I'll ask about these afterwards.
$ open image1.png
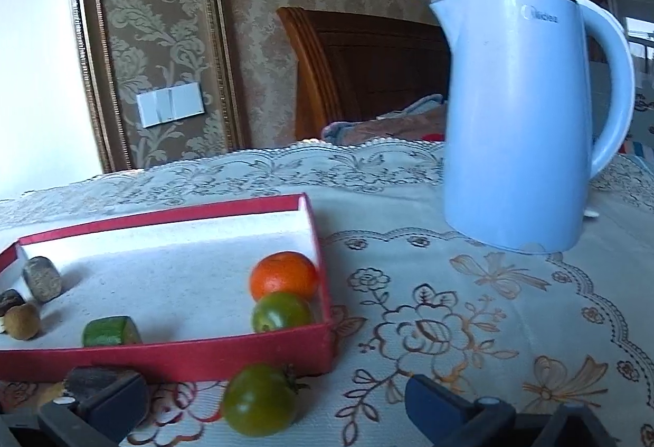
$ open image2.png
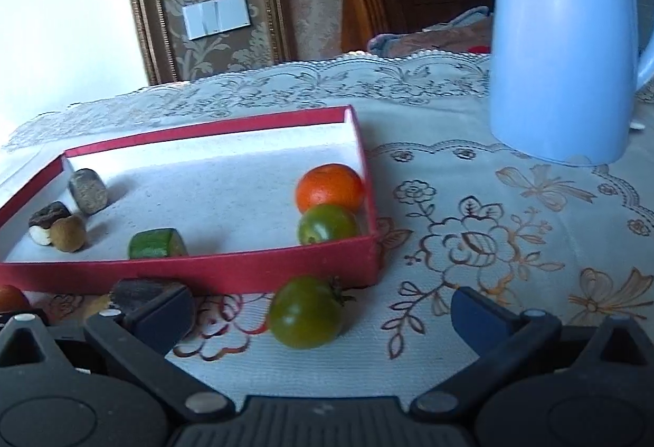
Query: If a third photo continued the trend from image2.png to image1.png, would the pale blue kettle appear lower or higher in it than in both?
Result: lower
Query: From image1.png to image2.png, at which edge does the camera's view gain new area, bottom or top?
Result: bottom
